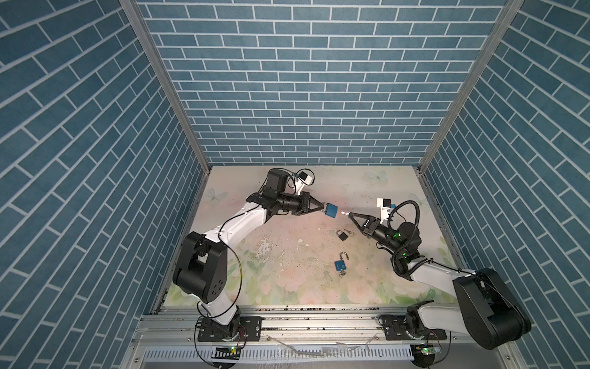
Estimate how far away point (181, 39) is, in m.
0.791
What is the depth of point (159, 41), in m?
0.799
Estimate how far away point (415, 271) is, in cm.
62.4
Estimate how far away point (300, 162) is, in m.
1.252
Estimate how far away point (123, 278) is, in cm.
69.5
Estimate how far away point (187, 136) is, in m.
1.080
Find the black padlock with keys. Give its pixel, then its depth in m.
(343, 236), 0.978 m
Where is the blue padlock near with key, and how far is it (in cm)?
(340, 265), 88.3 cm
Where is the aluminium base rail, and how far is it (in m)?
(293, 337), 0.746 m
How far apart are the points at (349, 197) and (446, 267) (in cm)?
59.2
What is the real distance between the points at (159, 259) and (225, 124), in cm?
63.2
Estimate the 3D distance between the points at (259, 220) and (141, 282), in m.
0.521
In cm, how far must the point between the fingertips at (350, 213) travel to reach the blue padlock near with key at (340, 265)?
22.8
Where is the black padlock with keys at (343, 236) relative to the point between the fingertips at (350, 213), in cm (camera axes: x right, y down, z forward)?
0.5, 11.6, 17.9
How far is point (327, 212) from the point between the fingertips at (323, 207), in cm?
2.4
